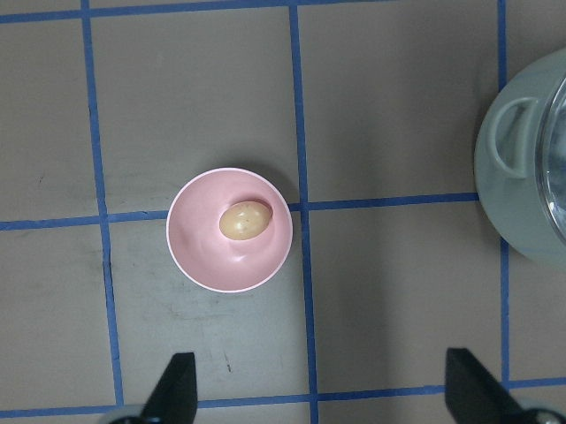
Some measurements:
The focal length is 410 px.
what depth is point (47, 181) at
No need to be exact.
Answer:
486 mm
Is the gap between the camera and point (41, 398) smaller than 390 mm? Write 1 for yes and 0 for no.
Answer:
0
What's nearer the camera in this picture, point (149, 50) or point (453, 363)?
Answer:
Point (453, 363)
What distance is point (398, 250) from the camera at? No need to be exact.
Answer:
495 mm
